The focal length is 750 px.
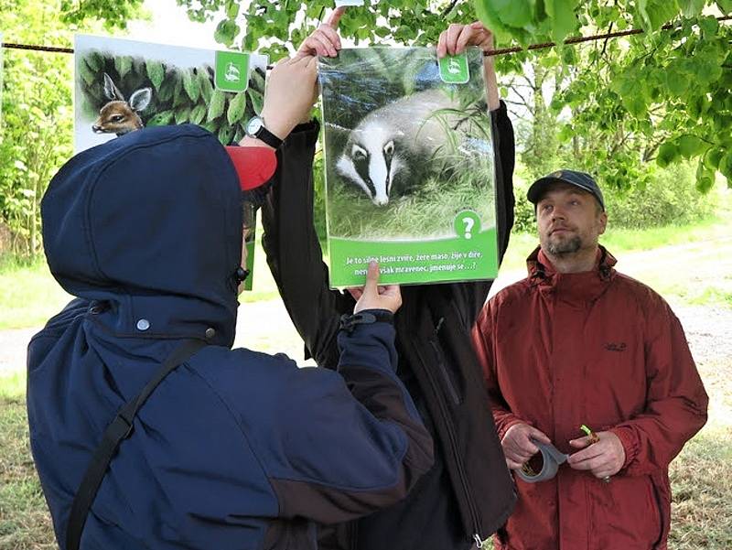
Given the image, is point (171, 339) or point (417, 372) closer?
point (171, 339)

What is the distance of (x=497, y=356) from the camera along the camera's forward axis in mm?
2744

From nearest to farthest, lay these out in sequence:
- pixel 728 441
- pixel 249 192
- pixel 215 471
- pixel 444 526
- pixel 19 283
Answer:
pixel 215 471 → pixel 249 192 → pixel 444 526 → pixel 728 441 → pixel 19 283

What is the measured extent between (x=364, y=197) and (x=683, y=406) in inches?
63.0

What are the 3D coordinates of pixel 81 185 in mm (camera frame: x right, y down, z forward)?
(-431, -136, 1146)

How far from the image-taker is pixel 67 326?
4.35ft

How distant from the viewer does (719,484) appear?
569 cm

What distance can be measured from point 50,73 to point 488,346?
7926mm

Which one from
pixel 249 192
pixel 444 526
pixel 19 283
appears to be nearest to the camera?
pixel 249 192

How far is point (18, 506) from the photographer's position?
5.60 m

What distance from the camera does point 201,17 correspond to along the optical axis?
4.64 meters

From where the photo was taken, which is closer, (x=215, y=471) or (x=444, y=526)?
(x=215, y=471)

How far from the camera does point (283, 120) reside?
5.24 feet

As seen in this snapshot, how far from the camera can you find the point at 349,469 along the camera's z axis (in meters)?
1.13

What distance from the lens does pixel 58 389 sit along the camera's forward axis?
121cm

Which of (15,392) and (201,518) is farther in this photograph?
(15,392)

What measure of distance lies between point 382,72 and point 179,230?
67 cm

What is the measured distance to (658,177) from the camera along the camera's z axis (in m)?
13.8

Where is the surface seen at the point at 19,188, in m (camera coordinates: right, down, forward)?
(-4.15, -1.03, 9.04)

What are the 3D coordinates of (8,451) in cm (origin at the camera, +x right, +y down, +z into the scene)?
(-308, 152, 650)

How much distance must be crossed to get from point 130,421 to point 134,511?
0.42ft

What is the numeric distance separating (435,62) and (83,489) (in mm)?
1100

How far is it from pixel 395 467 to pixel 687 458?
5805mm
